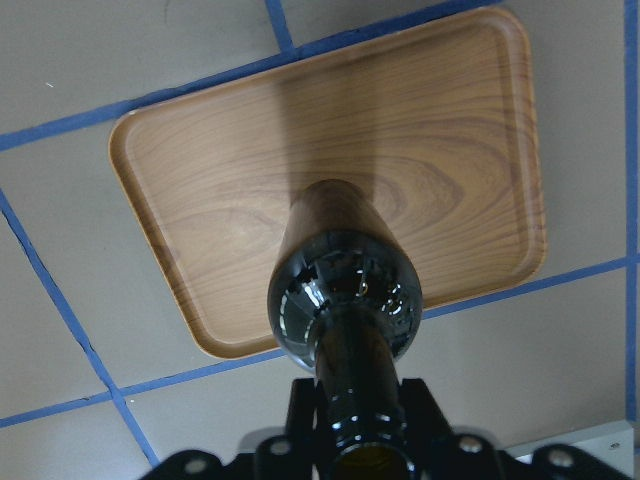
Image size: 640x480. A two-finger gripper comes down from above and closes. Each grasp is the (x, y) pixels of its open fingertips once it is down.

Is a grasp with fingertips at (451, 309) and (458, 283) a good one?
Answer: Yes

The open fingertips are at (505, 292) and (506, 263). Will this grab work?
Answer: Yes

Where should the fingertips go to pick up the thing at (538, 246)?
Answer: [[510, 213], [568, 187]]

